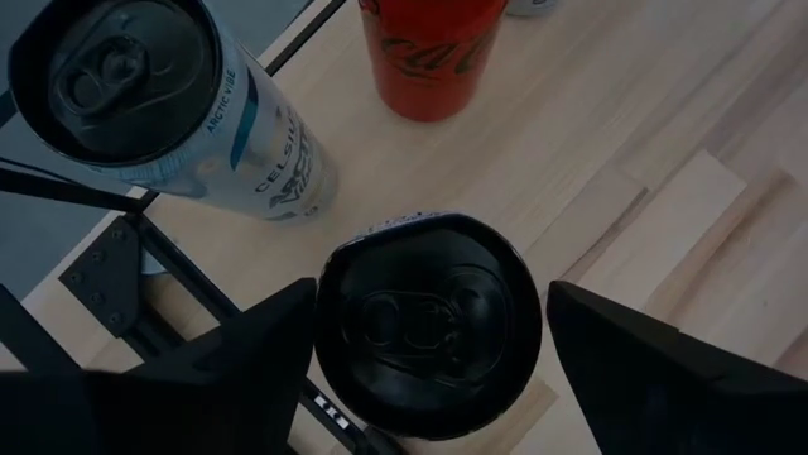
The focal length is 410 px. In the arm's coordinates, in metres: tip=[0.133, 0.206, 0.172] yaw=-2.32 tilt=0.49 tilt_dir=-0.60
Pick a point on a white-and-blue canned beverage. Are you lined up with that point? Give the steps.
White-and-blue canned beverage: at (167, 109)
Going straight down, the gripper lands at: (444, 302)
Gap right in the picture ≈ -0.070 m
Gap up in the picture ≈ 0.049 m
Picture right, in the arm's axes = (cos(yaw), sin(yaw)) = (cos(-2.32), sin(-2.32)) = (-0.681, -0.732)
Picture up, in the arm's axes = (-sin(yaw), cos(yaw)) = (0.732, -0.681)
Move = gap right × picture right + gap up × picture up = -0.070 × (-0.681, -0.732) + 0.049 × (0.732, -0.681) = (0.084, 0.018) m
New position = tip + move = (0.133, 0.206) + (0.084, 0.018) = (0.217, 0.224) m
Length of the move = √(0.084² + 0.018²) = 0.086 m
Lined up (within 0.02 m)? 0.086 ≥ 0.02, so no
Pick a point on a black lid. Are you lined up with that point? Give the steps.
Black lid: at (431, 310)
Going straight down, the gripper lands at: (444, 302)
Gap right in the picture ≈ -0.003 m
Gap up in the picture ≈ -0.001 m
Picture right, in the arm's axes = (cos(yaw), sin(yaw)) = (cos(-2.32), sin(-2.32)) = (-0.681, -0.732)
Picture up, in the arm's axes = (-sin(yaw), cos(yaw)) = (0.732, -0.681)
Move = gap right × picture right + gap up × picture up = -0.003 × (-0.681, -0.732) + (-0.001) × (0.732, -0.681) = (0.001, 0.003) m
New position = tip + move = (0.133, 0.206) + (0.001, 0.003) = (0.134, 0.209) m
Length of the move = √(0.001² + 0.003²) = 0.003 m
Lined up (within 0.02 m)? 0.003 < 0.02, so yes
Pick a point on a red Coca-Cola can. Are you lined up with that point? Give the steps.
Red Coca-Cola can: at (431, 36)
Going straight down, the gripper lands at: (444, 302)
Gap right in the picture ≈ -0.003 m
Gap up in the picture ≈ 0.098 m
Picture right, in the arm's axes = (cos(yaw), sin(yaw)) = (cos(-2.32), sin(-2.32)) = (-0.681, -0.732)
Picture up, in the arm's axes = (-sin(yaw), cos(yaw)) = (0.732, -0.681)
Move = gap right × picture right + gap up × picture up = -0.003 × (-0.681, -0.732) + 0.098 × (0.732, -0.681) = (0.074, -0.065) m
New position = tip + move = (0.133, 0.206) + (0.074, -0.065) = (0.207, 0.141) m
Length of the move = √(0.074² + (-0.065)²) = 0.098 m
Lined up (within 0.02 m)? 0.098 ≥ 0.02, so no
